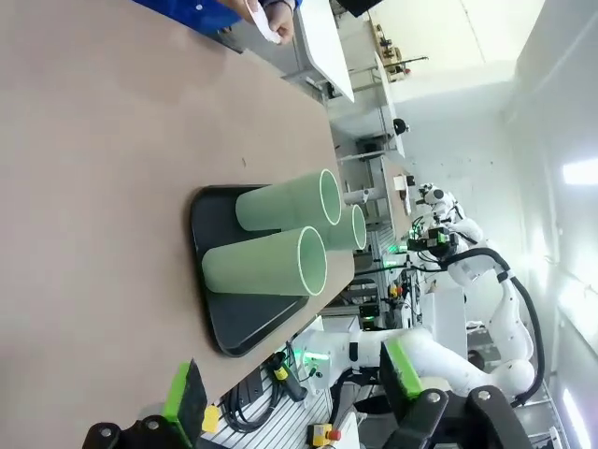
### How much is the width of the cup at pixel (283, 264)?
7.1 centimeters

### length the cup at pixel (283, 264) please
17.1 centimeters

